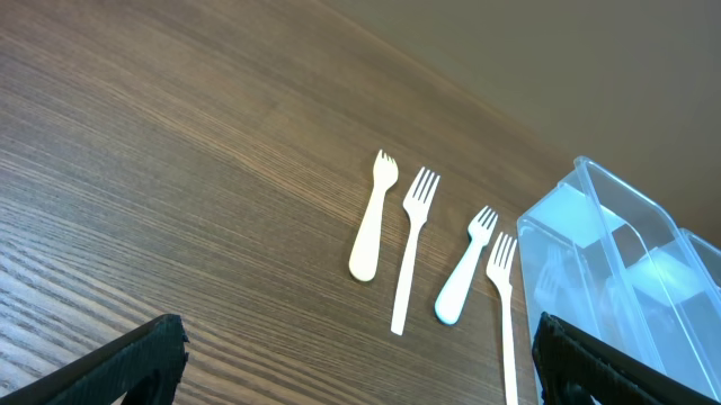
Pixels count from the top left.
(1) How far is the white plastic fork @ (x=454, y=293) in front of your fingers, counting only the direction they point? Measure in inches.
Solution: 6.7 in
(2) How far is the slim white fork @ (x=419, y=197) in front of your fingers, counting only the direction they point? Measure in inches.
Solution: 10.2 in
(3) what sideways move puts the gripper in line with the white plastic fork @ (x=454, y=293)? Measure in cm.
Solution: right: 7.8 cm
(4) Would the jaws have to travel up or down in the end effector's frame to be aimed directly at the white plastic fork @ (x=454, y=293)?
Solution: down
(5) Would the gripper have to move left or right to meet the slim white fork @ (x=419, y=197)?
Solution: right
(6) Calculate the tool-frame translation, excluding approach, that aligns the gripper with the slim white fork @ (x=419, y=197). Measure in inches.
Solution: right: 2.3 in / down: 3.2 in
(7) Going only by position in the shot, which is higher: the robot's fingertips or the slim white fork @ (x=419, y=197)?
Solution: the slim white fork @ (x=419, y=197)
